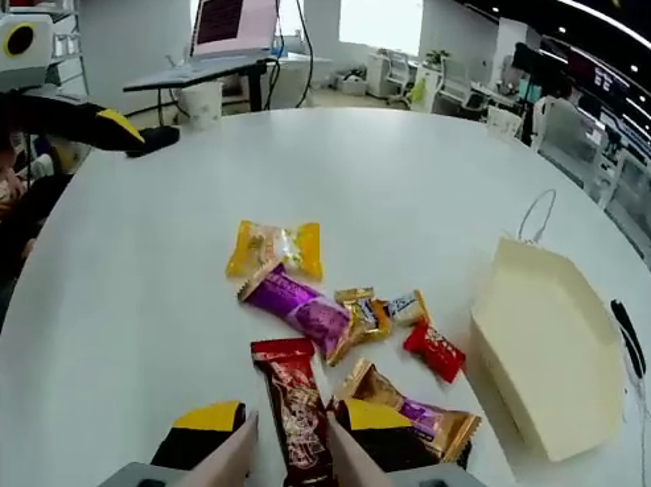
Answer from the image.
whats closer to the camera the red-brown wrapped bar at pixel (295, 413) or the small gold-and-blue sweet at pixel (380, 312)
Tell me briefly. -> The red-brown wrapped bar, by the look of it.
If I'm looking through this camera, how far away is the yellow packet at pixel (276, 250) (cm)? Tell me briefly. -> Depth: 20.4 cm.
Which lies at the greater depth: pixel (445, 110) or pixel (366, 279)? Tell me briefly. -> Pixel (445, 110).
